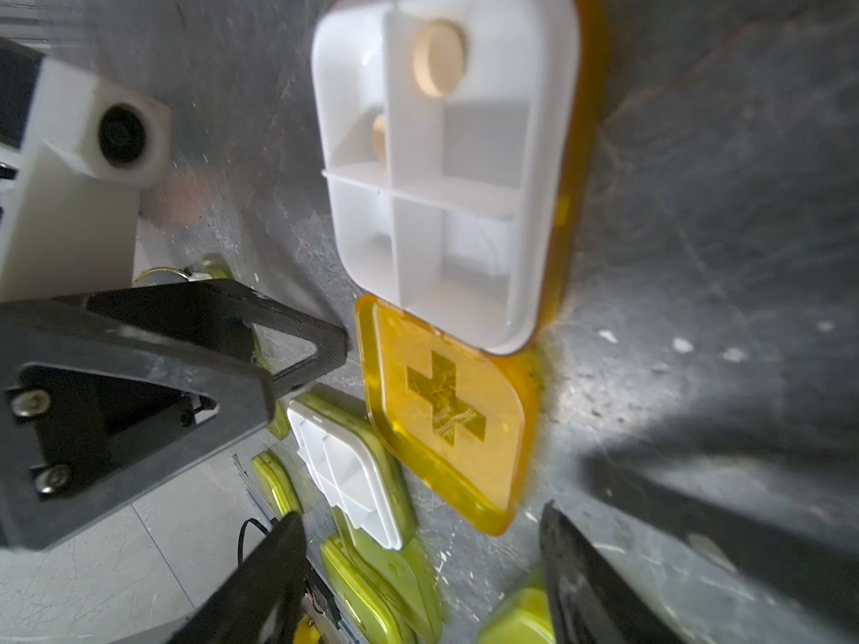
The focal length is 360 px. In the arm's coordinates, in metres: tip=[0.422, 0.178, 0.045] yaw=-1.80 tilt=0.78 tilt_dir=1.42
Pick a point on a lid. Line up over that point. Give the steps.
Lid: pixel (450, 399)
Where the gripper would land: (501, 456)
Error right in the image ~ -0.022 m
Error up in the image ~ 0.008 m
Image right, in the arm's axes = (cos(yaw), sin(yaw)) = (cos(-1.80), sin(-1.80)) = (-0.227, -0.974)
Image up, in the arm's axes = (-sin(yaw), cos(yaw)) = (0.974, -0.227)
Move = error right * image right + error up * image up = -0.022 * (-0.227, -0.974) + 0.008 * (0.974, -0.227) = (0.013, 0.020) m
Goal = tip + move = (0.422, 0.178) + (0.013, 0.020) = (0.435, 0.198) m
Length of the move = sqrt(0.013**2 + 0.020**2) = 0.024 m
Lined up to begin with (within 0.02 m)? 0.024 >= 0.02, so no
